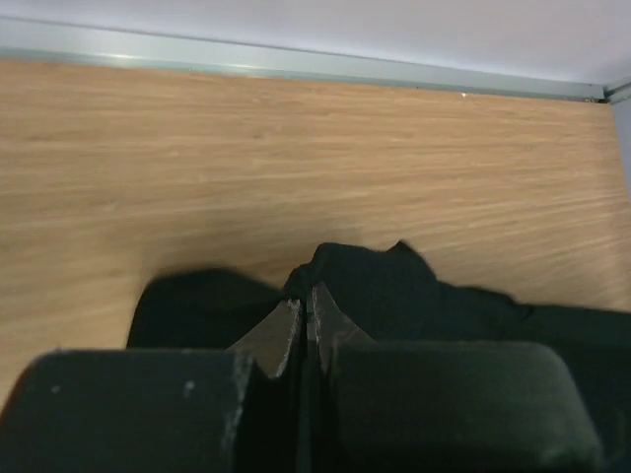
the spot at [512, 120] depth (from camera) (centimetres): 48.2
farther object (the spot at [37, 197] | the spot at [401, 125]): spot at [401, 125]
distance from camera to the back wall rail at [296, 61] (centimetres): 35.9
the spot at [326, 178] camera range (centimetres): 34.9
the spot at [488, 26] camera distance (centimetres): 38.4
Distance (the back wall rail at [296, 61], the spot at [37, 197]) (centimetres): 24.0
